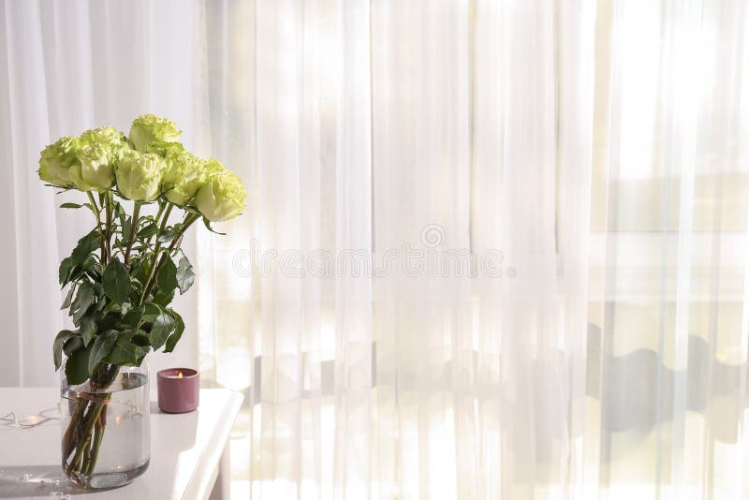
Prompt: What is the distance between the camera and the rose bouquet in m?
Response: 1.28 metres, roughly.

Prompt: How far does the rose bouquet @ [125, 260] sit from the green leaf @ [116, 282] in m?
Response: Roughly 0.06 metres.

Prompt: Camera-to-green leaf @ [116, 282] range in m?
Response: Close to 1.22 metres.

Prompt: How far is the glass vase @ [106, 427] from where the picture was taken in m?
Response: It's roughly 1.27 metres from the lens.

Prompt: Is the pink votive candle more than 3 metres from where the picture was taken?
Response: No.

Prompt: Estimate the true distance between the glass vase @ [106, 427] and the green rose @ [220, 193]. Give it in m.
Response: Close to 0.34 metres.

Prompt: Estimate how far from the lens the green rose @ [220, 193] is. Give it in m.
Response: About 1.22 metres.

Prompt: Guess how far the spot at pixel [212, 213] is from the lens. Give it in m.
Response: Maybe 1.23 metres.

